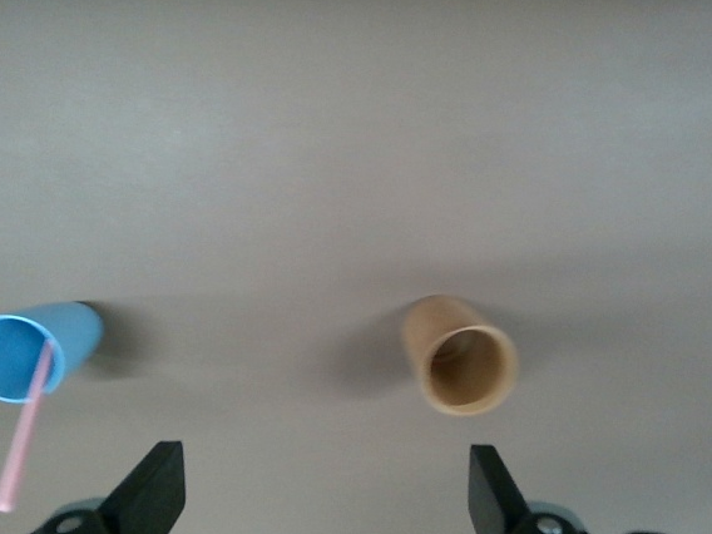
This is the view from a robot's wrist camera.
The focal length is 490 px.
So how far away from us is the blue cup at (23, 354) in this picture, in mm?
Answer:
469 millimeters
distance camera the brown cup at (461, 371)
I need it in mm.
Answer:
490 millimeters
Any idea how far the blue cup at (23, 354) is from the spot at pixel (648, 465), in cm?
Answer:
70.0 centimeters
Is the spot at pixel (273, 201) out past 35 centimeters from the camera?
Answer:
yes
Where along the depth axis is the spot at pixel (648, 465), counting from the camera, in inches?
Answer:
22.4 inches
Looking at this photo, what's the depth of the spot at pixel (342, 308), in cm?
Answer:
52.2 centimeters
